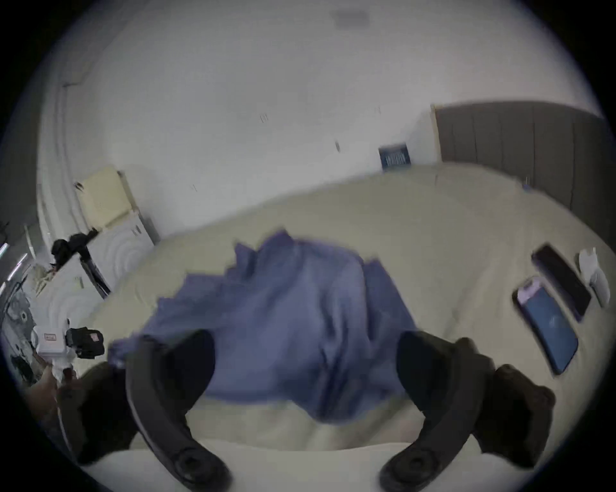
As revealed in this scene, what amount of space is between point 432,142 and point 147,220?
88.28 inches

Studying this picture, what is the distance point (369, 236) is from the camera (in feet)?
1.179

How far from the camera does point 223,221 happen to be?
0.957 m

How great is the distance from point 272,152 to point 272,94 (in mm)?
344

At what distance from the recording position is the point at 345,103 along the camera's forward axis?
0.761 m

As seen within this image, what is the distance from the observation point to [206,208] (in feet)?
3.684

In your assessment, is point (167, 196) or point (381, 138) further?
point (167, 196)

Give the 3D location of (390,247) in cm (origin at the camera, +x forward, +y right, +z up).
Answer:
(30.9, 15.0, -0.3)

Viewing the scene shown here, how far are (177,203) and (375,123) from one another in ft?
4.653

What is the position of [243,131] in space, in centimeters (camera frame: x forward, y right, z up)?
(86.1, -36.4, 65.4)

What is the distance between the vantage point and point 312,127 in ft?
2.765

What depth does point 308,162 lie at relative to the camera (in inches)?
37.24

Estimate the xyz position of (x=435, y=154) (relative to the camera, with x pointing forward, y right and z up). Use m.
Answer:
(0.836, 0.766, 0.553)

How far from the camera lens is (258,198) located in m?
1.070

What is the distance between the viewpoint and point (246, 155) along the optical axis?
937mm

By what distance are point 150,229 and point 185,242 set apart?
891 mm

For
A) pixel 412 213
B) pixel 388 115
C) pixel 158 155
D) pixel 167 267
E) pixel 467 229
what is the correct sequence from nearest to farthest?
pixel 467 229
pixel 412 213
pixel 167 267
pixel 388 115
pixel 158 155

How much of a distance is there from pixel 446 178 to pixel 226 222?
1019 mm

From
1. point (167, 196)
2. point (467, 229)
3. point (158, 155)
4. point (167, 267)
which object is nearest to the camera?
point (467, 229)

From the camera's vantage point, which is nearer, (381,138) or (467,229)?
(467,229)

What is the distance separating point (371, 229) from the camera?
383mm

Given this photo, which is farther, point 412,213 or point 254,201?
point 254,201

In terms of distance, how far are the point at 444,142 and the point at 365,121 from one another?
445mm
